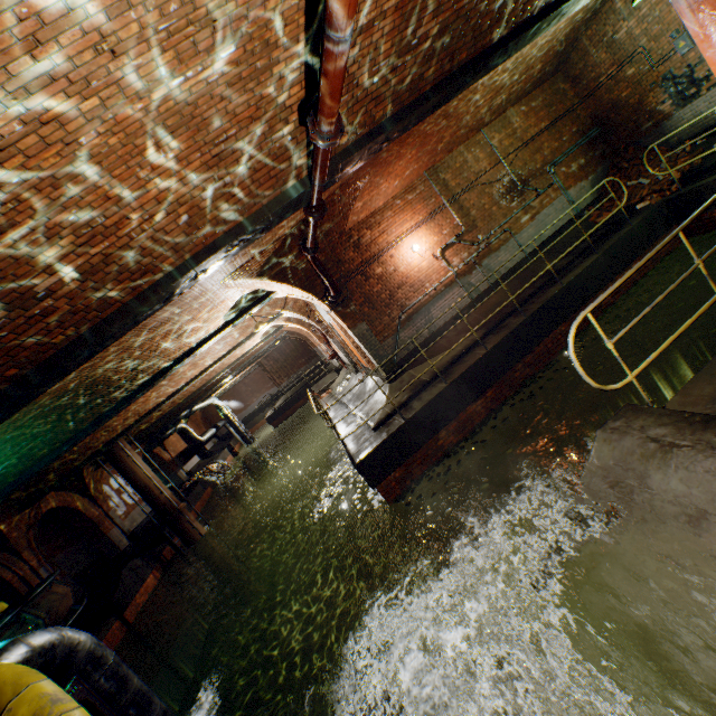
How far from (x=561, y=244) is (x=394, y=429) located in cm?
772

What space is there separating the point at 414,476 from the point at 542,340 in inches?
171

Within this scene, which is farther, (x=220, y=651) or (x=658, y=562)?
(x=220, y=651)

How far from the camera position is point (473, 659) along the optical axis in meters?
7.52

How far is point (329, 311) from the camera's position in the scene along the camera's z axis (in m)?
9.65

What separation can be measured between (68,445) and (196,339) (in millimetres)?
4049

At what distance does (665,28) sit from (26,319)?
46.3ft

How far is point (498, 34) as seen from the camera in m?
5.27

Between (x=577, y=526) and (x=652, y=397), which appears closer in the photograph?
(x=577, y=526)

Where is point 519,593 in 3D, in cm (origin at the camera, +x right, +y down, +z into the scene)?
(358, 522, 794)

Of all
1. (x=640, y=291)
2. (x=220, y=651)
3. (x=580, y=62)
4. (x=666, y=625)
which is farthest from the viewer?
(x=220, y=651)

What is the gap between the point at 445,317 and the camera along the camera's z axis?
34.3 ft

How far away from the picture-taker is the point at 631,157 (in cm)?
1076

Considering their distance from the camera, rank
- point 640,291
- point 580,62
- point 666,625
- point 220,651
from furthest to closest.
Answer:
point 220,651
point 580,62
point 640,291
point 666,625

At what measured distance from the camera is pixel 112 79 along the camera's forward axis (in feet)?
7.84

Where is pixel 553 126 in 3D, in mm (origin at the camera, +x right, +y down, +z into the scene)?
(6024, -7129, 11047)

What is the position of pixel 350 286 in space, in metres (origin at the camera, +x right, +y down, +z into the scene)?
(-0.20, -1.98, 9.98)

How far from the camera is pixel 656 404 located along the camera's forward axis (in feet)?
29.7

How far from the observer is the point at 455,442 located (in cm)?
813

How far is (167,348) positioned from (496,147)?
35.5 feet

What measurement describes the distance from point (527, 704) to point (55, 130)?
5.19 meters

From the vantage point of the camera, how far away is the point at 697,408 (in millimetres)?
3209

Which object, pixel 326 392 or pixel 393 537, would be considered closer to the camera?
pixel 393 537
